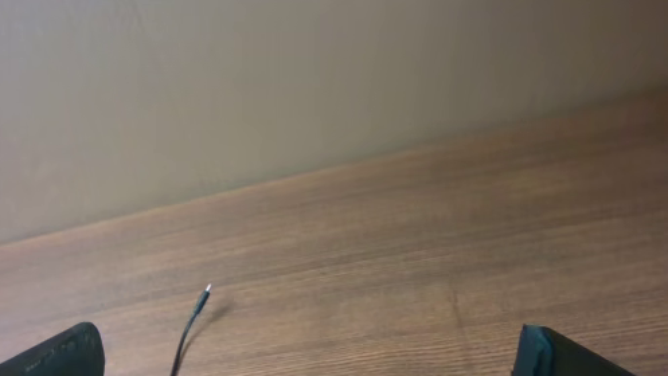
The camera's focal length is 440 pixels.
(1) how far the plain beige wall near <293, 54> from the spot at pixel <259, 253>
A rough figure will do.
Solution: Estimated: 262 millimetres.
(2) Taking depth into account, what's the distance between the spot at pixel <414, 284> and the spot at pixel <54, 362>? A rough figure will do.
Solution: About 324 millimetres, straight-line.
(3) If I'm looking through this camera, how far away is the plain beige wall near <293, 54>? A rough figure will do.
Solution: 562 millimetres, roughly.
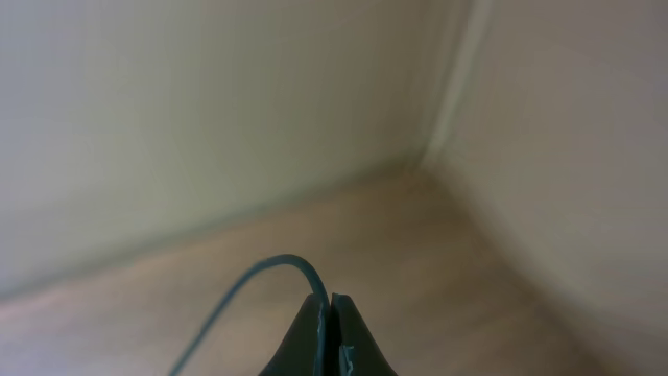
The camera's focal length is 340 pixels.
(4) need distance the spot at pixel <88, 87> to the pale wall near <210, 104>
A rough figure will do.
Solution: That's roughly 105 millimetres.
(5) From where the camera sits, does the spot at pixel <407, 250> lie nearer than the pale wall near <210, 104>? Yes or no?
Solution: No.
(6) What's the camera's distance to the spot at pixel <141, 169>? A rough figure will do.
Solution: Estimated at 374 millimetres.
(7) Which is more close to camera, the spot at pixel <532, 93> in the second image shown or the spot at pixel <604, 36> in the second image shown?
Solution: The spot at pixel <604, 36> in the second image shown is closer to the camera.
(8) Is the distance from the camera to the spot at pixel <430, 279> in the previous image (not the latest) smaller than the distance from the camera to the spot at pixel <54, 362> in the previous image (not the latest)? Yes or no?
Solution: No.
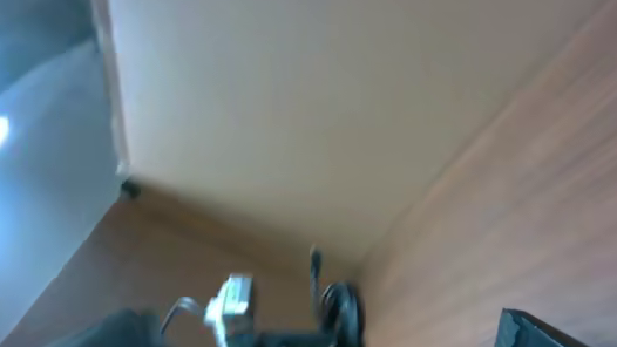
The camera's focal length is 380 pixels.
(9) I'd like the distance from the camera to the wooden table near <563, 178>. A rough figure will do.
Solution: Roughly 382 millimetres.
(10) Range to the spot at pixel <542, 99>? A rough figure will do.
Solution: Estimated at 494 millimetres.
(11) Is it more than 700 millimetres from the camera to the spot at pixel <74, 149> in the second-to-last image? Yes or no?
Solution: No.
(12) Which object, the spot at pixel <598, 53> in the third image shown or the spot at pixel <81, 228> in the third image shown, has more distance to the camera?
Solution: The spot at pixel <81, 228> in the third image shown, by depth.
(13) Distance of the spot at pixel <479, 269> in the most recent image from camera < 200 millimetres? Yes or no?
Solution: No.
